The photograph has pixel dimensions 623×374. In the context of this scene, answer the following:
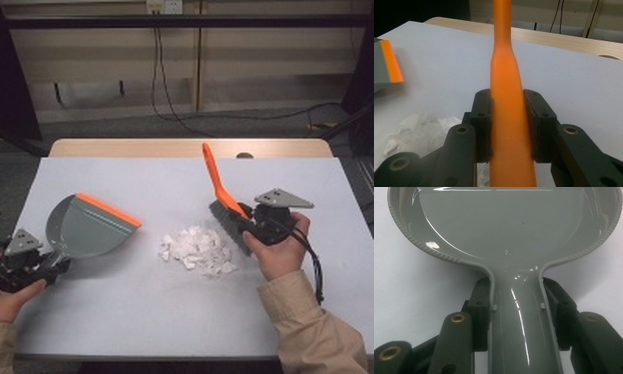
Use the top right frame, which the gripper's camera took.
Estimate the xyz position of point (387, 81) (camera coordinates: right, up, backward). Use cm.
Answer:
(-17.9, 1.9, -26.4)

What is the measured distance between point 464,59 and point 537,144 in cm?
28.4

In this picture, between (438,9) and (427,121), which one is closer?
(427,121)

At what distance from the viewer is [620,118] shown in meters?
0.211

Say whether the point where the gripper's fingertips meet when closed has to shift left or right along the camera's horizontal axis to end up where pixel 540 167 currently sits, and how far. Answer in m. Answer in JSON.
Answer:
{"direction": "right", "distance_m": 0.038}

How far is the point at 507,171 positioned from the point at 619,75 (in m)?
0.275

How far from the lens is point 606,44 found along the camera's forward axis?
0.370 m

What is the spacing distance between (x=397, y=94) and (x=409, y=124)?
85 millimetres

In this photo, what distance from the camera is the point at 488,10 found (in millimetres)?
1507

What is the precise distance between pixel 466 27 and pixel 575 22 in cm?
109.1

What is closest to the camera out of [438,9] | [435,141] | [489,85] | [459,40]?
[435,141]

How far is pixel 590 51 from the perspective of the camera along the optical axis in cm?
35.5

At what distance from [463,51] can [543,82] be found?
0.182m

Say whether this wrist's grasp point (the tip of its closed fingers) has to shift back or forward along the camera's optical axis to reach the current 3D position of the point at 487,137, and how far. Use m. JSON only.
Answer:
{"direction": "back", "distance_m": 0.035}

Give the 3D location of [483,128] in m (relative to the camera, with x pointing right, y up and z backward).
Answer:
(-0.007, -0.016, -0.078)

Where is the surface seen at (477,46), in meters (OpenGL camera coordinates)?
(-0.047, 0.102, -0.366)

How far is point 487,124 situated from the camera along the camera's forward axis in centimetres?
7.8

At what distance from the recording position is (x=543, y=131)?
75 millimetres

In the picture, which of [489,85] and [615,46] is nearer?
[489,85]

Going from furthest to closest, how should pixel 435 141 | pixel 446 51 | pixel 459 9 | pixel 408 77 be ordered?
1. pixel 459 9
2. pixel 446 51
3. pixel 408 77
4. pixel 435 141

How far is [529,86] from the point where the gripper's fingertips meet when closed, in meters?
0.158

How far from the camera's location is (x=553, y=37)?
40.6 centimetres

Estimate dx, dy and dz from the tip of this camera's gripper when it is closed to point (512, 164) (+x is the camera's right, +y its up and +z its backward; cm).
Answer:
(0.1, -2.4, 4.1)

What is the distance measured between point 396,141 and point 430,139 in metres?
0.042

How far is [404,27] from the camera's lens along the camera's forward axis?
48.5 centimetres

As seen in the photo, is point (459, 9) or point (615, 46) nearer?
point (615, 46)

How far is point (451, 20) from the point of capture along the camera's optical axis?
21.05 inches
